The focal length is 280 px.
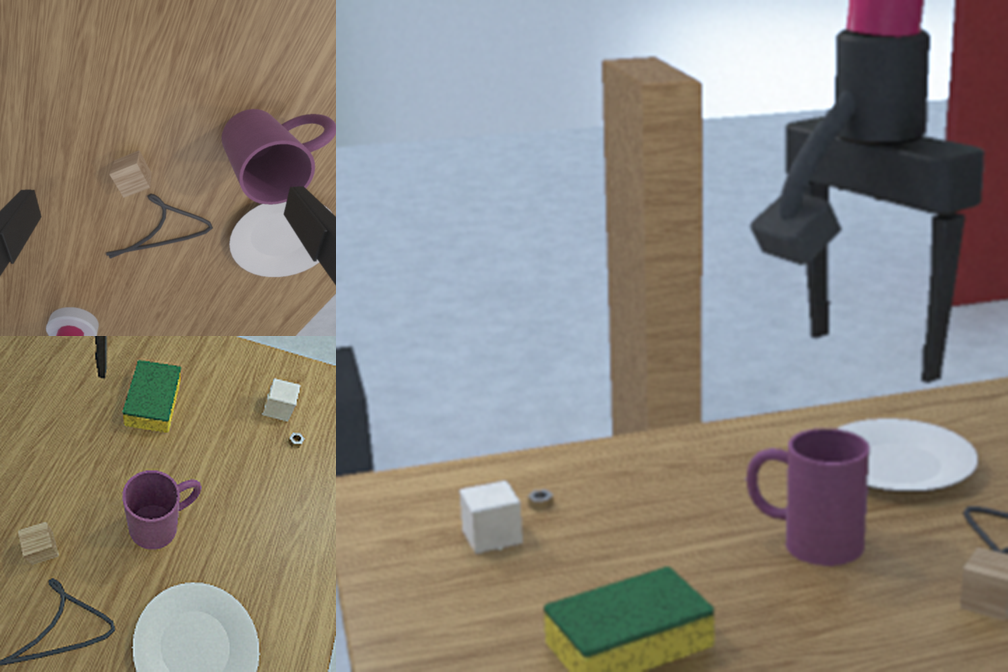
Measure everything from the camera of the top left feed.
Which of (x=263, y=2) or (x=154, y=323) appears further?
(x=154, y=323)

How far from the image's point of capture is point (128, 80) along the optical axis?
0.989 feet

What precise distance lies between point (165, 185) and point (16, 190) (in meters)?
0.20

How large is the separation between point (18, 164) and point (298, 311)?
1.650 feet

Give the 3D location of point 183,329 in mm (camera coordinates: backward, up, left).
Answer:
(-513, -296, -29)

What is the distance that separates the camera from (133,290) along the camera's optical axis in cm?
46.3

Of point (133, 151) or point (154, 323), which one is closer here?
point (133, 151)

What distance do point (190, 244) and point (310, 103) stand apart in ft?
0.80

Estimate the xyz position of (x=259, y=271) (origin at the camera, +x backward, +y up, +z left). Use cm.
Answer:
(-42.1, -15.3, -13.6)

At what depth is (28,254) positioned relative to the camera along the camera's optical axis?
0.42 m

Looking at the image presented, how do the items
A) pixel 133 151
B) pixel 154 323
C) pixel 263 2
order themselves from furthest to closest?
pixel 154 323 > pixel 133 151 > pixel 263 2

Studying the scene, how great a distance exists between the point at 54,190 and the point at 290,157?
0.29 metres

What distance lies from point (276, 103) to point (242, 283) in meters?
0.29

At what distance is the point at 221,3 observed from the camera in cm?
26.9

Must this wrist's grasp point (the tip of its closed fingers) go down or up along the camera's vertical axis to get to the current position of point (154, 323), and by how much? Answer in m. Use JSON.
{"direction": "down", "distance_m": 0.268}

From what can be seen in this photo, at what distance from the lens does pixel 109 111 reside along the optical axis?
12.52 inches

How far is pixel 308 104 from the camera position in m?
0.32

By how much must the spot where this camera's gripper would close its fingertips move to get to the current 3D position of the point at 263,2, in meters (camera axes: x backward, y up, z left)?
(-0.155, 0.171, -0.093)

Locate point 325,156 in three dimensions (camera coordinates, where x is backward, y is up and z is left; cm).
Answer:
(-34.7, 1.4, -19.1)

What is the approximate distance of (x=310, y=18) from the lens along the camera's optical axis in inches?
10.87

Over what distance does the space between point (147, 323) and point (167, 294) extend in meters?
0.09

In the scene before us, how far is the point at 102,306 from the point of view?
483 millimetres

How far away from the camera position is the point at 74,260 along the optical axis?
0.43m

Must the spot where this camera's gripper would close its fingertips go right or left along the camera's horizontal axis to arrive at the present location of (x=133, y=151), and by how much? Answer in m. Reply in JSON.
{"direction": "left", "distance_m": 0.040}

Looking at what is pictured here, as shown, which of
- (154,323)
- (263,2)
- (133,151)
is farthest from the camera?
(154,323)
